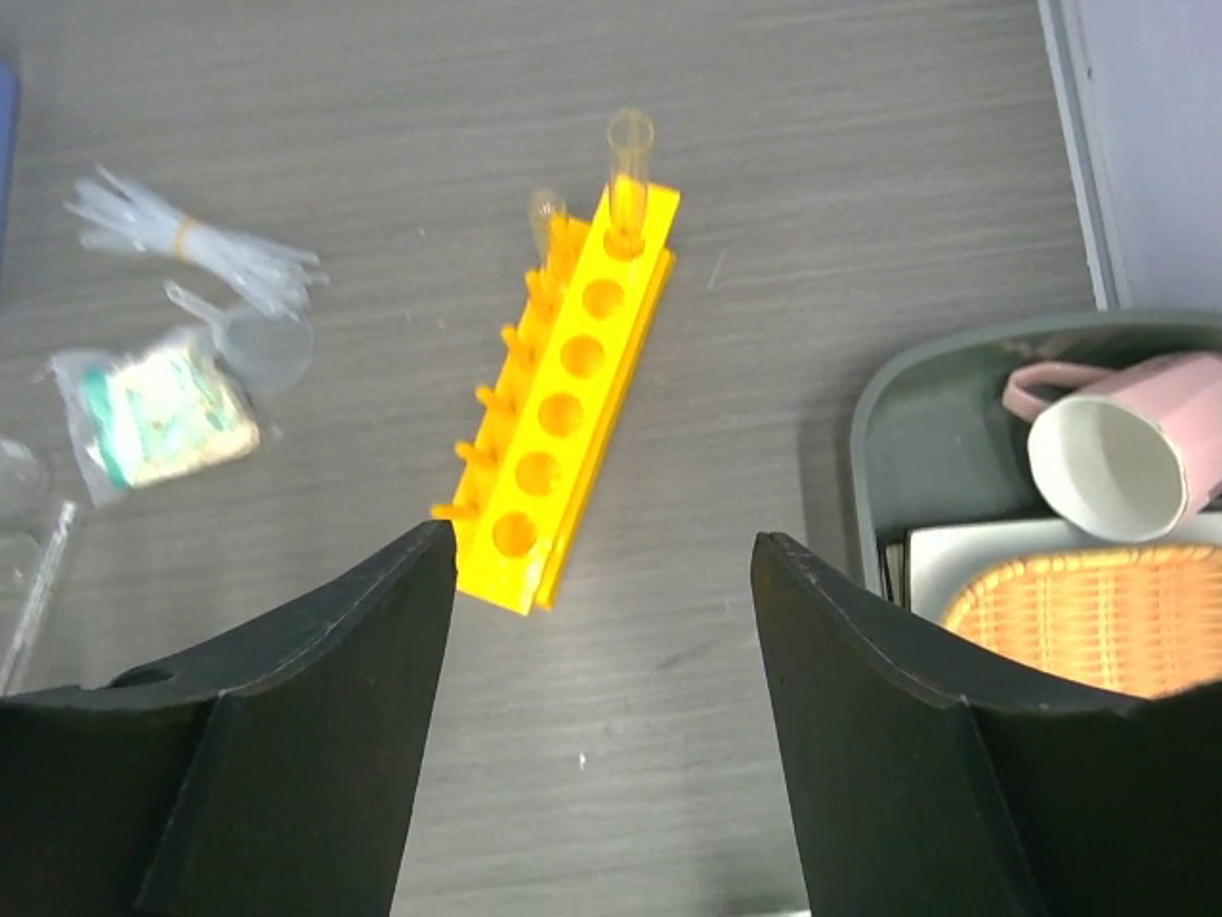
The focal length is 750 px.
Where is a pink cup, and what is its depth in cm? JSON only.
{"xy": [1127, 453], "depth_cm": 39.3}
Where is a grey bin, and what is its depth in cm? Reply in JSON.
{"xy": [936, 447], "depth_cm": 45.7}
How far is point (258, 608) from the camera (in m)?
0.456
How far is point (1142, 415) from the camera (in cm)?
35.8
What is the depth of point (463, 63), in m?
0.496
